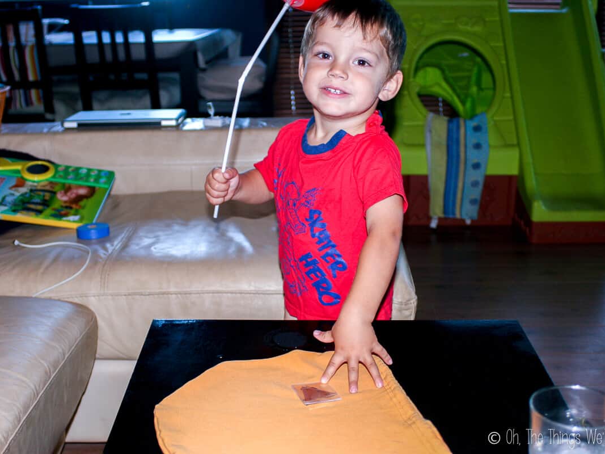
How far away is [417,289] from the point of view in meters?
2.72

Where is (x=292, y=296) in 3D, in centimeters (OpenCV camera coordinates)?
(-2, 13, 132)

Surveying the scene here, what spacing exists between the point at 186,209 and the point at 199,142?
0.27 m

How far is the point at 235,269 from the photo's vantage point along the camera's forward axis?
1750 millimetres

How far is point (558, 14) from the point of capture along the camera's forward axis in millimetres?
4025

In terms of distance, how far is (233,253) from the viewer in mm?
1812

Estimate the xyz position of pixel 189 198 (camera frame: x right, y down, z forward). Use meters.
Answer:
(-0.38, -0.09, 2.31)

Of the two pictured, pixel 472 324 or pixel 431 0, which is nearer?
pixel 472 324

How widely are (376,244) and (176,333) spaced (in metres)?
0.32

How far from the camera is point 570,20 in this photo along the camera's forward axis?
3951 mm

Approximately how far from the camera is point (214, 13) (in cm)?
524

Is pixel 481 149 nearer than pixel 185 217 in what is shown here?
No

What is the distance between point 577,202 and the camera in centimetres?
336

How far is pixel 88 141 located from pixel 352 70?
1.47m

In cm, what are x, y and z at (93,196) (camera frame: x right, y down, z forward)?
(-66, -10, 216)

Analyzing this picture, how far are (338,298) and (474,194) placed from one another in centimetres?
233

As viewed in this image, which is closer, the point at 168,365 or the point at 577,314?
the point at 168,365

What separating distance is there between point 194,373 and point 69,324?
2.31 ft

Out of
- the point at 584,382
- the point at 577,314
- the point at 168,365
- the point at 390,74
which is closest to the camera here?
the point at 168,365

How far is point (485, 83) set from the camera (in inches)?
154

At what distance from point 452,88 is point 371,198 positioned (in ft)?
9.52

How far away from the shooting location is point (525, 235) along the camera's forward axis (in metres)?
3.36

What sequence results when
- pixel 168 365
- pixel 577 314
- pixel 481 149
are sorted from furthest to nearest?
pixel 481 149 > pixel 577 314 > pixel 168 365
